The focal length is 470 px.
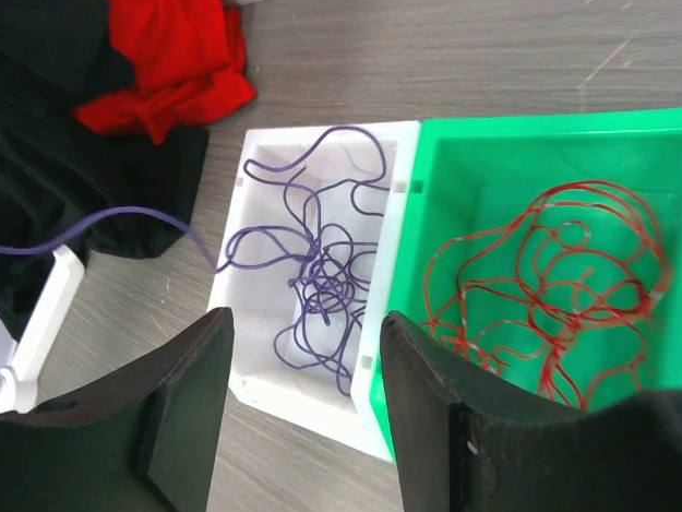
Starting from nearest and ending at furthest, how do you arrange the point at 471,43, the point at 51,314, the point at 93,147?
1. the point at 471,43
2. the point at 93,147
3. the point at 51,314

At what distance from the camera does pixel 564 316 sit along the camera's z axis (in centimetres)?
25.1

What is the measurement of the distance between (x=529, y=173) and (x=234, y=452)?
0.944 feet

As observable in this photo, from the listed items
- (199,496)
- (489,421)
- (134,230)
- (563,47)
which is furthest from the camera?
(134,230)

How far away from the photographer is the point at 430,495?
0.287 ft

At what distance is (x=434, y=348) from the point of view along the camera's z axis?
0.352 feet

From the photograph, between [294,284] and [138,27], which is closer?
[294,284]

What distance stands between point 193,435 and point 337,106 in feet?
1.025

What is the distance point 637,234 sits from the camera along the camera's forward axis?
247 millimetres

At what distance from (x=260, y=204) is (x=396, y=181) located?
0.326 ft

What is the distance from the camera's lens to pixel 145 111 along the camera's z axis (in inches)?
17.48

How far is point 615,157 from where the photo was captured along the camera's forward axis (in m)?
0.210

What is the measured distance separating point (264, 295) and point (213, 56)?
0.783 feet

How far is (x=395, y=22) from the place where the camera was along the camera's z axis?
35.5 cm

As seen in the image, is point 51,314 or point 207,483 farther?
point 51,314

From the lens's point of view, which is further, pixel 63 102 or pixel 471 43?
pixel 471 43

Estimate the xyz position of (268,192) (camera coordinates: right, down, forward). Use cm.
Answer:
(-4.7, -4.1, 30.7)

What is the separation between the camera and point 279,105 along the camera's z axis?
1.314ft

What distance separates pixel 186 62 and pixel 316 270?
0.252m

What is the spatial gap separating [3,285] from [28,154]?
31.5 cm

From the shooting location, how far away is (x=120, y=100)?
477 millimetres

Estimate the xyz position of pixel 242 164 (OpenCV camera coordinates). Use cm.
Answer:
(-6.3, -5.9, 29.9)

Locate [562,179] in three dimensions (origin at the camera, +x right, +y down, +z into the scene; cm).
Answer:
(11.2, -3.9, 24.5)
